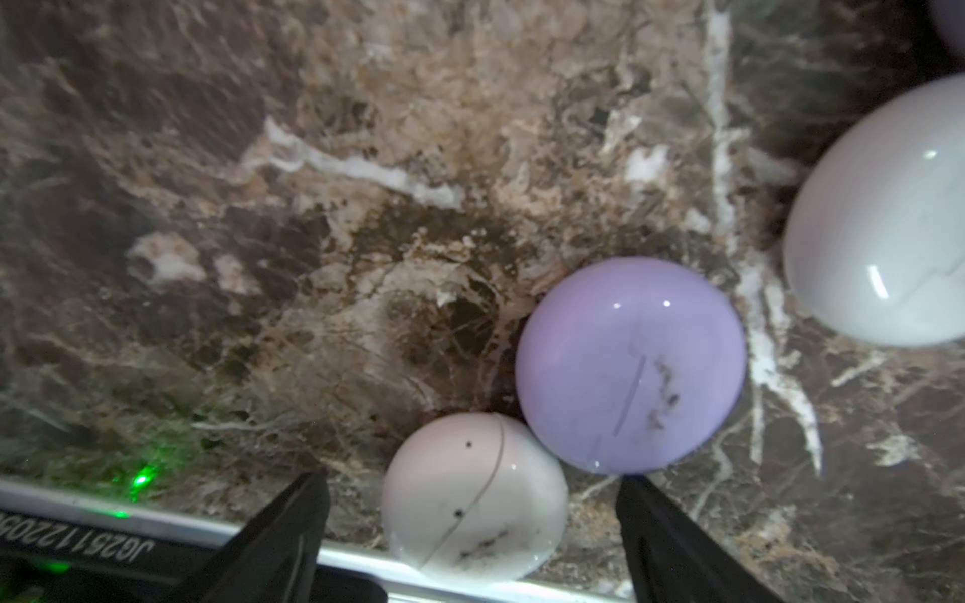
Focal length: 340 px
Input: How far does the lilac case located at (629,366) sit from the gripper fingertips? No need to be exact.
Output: 0.06 m.
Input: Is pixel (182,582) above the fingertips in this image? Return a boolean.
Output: False.
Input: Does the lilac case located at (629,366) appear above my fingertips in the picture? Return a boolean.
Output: True.
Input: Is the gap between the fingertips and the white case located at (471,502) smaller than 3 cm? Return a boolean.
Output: True
